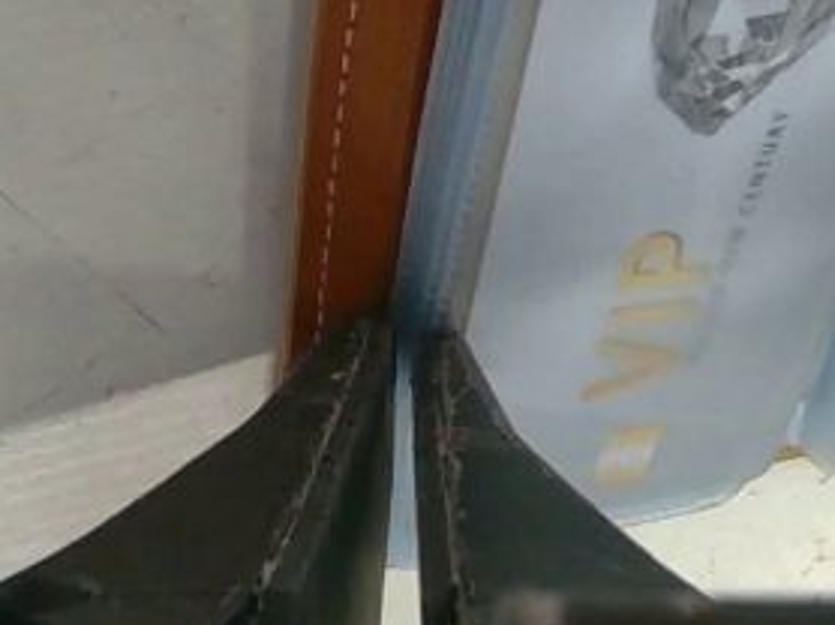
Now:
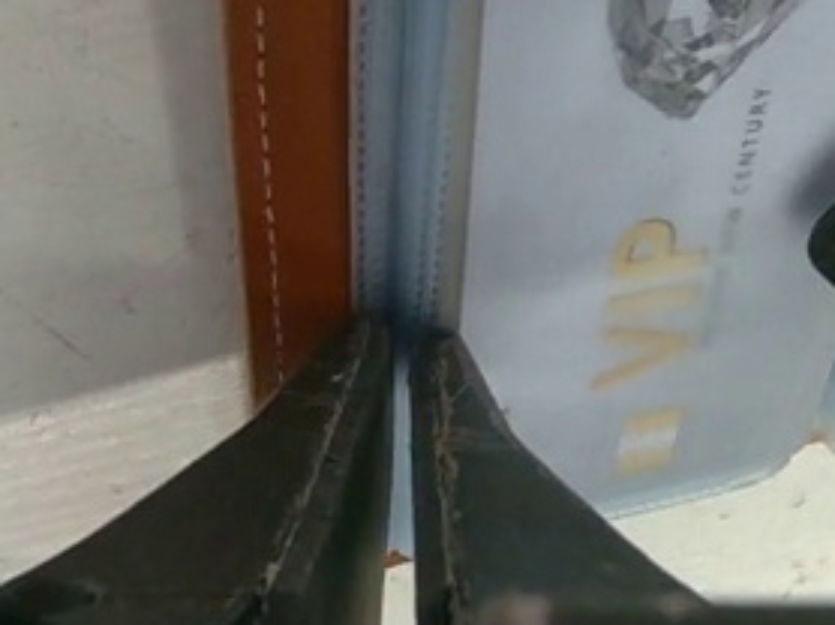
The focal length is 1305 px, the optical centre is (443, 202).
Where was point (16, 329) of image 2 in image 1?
[99, 302]
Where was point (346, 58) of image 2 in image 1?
[437, 30]
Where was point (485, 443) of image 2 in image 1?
on the gripper
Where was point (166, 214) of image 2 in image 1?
[251, 187]
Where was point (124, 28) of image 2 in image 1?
out of view
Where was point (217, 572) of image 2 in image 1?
on the gripper
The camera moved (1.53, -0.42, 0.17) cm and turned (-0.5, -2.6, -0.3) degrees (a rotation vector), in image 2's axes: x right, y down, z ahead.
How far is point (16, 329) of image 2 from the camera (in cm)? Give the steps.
Match in image 1: (99, 302)
Lens distortion: small
Corrected for the turn = (99, 302) rotated by (0.5, 2.6, 0.3) degrees = (161, 288)
Parallax in x = 161 − 16 = 145 px
Pixels from centre = 161 − 443 = -282 px
Depth = (focal length × move right − pixels from centre × move ahead) ÷ parallax = (1305 × 1.53 − (-282) × 0.17) ÷ 145 = (1996.65 − (-47.94)) ÷ 145 = 2044.59 ÷ 145 = 14.1 cm
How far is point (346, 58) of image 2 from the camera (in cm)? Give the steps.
Match in image 1: (437, 30)
Lens distortion: small
Corrected for the turn = (437, 30) rotated by (0.5, 2.6, 0.3) degrees = (497, 18)
Parallax in x = 497 − 346 = 151 px
Pixels from centre = 497 − 443 = 54 px
Depth = (focal length × move right − pixels from centre × move ahead) ÷ parallax = (1305 × 1.53 − 54 × 0.17) ÷ 151 = (1996.65 − 9.18) ÷ 151 = 1987.47 ÷ 151 = 13.2 cm
